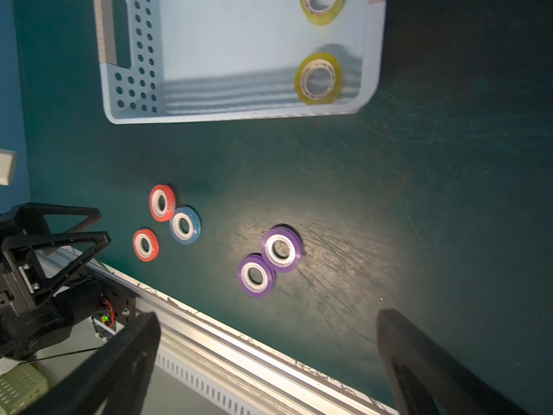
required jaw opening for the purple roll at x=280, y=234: 53 millimeters
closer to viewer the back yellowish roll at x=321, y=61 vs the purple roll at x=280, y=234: the back yellowish roll
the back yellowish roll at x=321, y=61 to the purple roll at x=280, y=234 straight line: 182 millimeters
